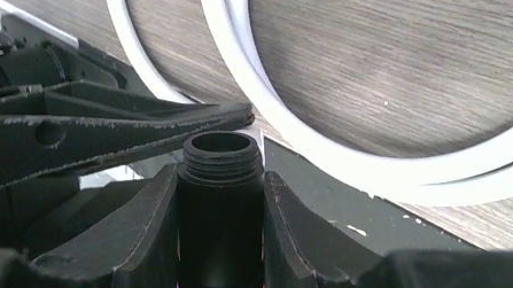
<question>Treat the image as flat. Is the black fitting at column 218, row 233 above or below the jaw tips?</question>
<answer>Below.</answer>
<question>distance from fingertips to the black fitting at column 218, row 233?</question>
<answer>1.2 inches.</answer>
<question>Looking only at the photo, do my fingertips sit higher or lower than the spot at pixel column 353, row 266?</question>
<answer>Higher.</answer>
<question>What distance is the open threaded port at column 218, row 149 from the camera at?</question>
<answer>5.2 inches.</answer>
